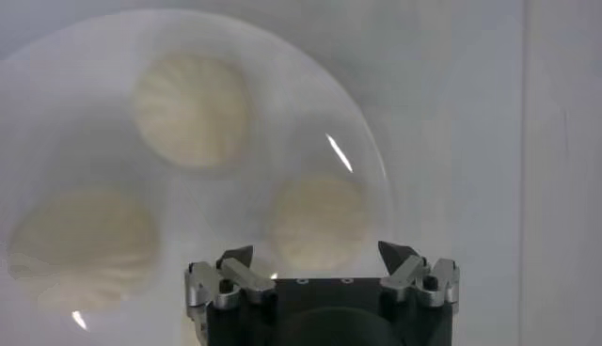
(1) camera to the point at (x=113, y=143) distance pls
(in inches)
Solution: Around 8.7 inches.
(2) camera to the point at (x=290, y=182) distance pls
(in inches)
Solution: Around 10.5 inches.
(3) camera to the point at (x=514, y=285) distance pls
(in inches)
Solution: Around 14.6 inches.
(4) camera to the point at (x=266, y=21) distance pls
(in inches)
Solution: Around 10.4 inches.
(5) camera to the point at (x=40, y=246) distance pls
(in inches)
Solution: Around 8.1 inches.
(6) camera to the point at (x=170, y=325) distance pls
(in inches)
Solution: Around 9.2 inches.
